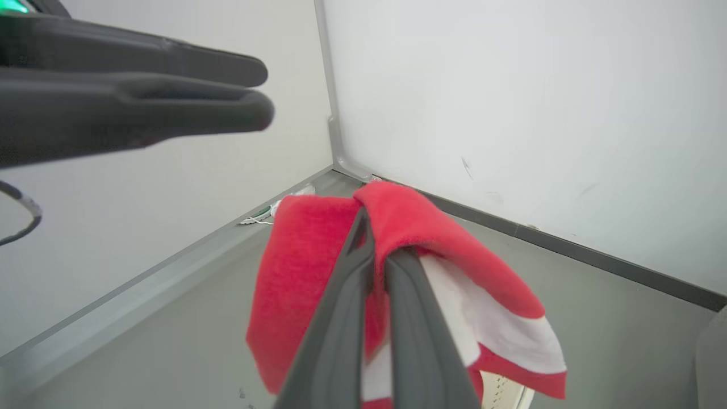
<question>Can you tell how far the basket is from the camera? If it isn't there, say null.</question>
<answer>~37.4 centimetres.</answer>
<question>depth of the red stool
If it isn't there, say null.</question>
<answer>null</answer>
